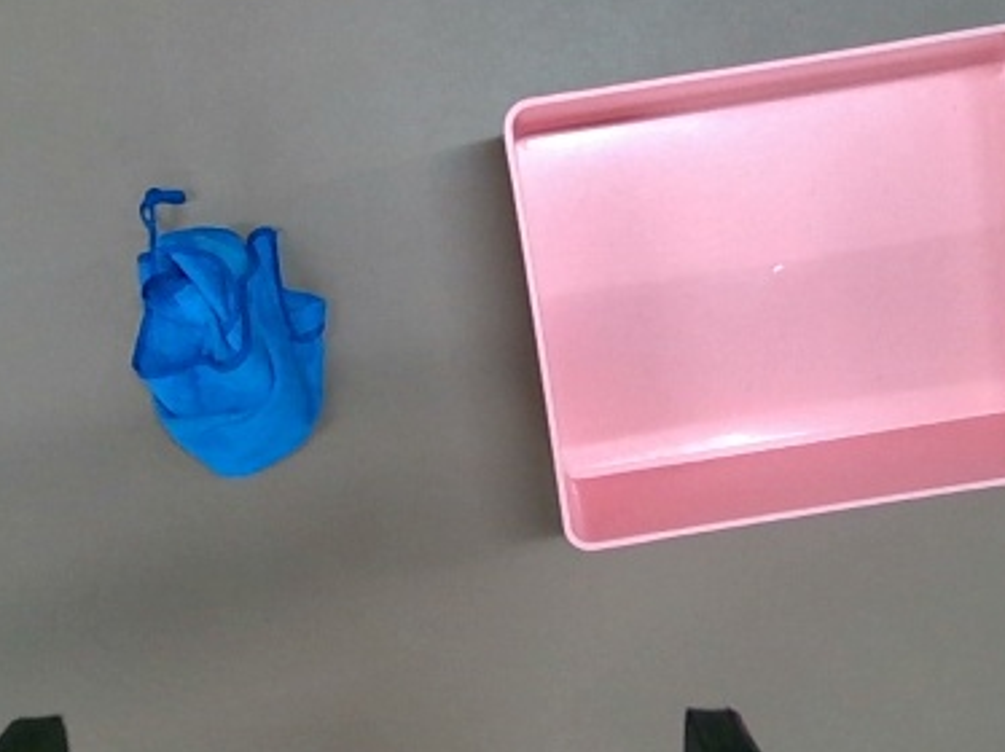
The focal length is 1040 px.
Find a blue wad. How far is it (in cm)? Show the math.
Pixel: (229, 342)
Edge pixels: (221, 473), (235, 232)
Span in pixels = √((235 - 221)² + (473 - 232)²) = 241 px
Real span ≈ 14.8 cm
Depth = focal length · real span / span in pixels = 1040 · 14.8 / 241 = 63.9 cm
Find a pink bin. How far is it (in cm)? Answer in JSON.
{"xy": [837, 280], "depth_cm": 63.1}
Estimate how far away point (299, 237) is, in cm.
63.3
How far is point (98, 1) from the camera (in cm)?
61.0
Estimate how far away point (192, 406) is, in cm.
62.5
